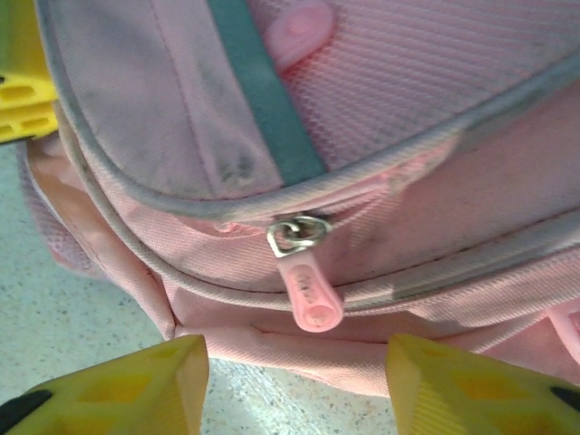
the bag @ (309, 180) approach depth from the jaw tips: 0.2in.
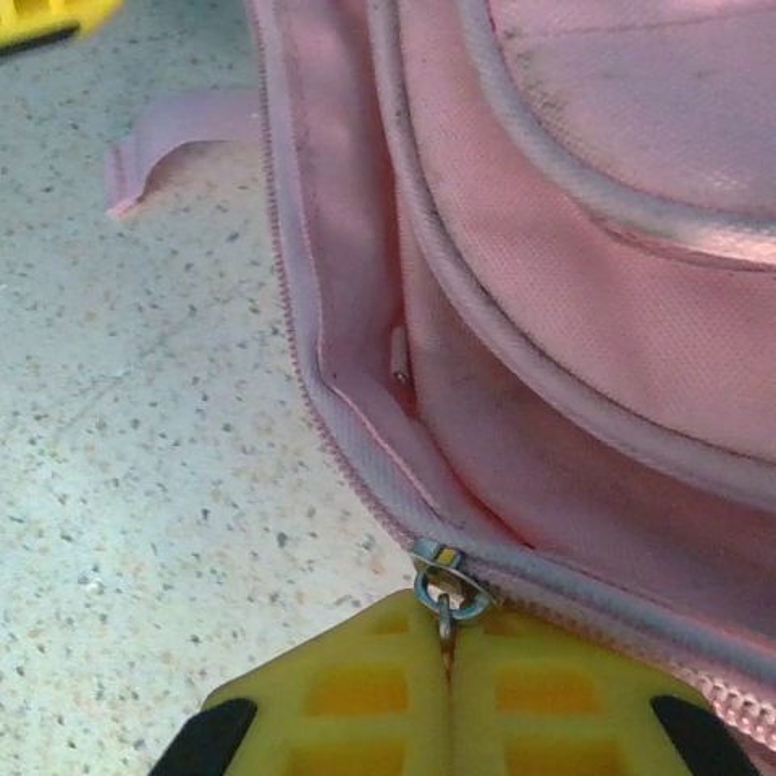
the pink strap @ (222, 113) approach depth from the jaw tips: 6.5in.
